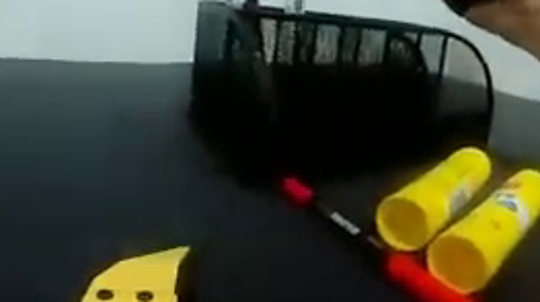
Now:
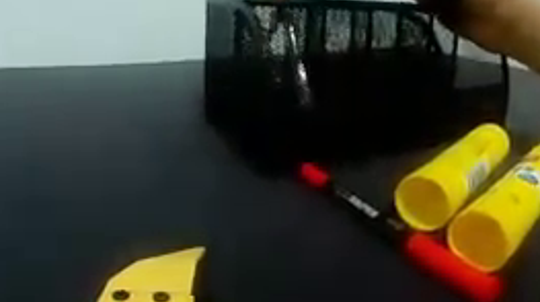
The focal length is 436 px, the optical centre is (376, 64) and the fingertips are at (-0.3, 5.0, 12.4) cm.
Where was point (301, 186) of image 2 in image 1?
[284, 200]
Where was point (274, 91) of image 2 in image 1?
[259, 102]
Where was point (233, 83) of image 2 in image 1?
[219, 89]
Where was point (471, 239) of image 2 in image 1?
[450, 261]
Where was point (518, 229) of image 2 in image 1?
[497, 253]
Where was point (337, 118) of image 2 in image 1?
[321, 133]
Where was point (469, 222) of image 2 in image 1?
[448, 245]
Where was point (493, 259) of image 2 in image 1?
[472, 282]
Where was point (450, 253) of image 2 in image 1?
[429, 274]
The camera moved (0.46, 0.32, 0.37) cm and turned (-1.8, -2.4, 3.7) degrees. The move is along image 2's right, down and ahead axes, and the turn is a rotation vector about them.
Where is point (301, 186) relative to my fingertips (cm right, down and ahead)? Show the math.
In image 1: (284, 200)
Lens distortion: too large to triangulate
Depth ≈ 23.2 cm
Right of the camera ≈ -4.1 cm
Down from the camera ≈ 6.8 cm
From the fingertips = (right, down, depth) - fingertips = (-4.1, 6.8, 23.2) - (-0.3, 5.0, 12.4) = (-3.8, 1.8, 10.8) cm
Between the fingers? no
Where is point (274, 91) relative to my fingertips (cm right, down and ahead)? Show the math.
In image 1: (259, 102)
Lens distortion: too large to triangulate
Depth ≈ 25.7 cm
Right of the camera ≈ -6.2 cm
Down from the camera ≈ 1.6 cm
From the fingertips = (right, down, depth) - fingertips = (-6.2, 1.6, 25.7) - (-0.3, 5.0, 12.4) = (-5.9, -3.4, 13.3) cm
Between the fingers? no
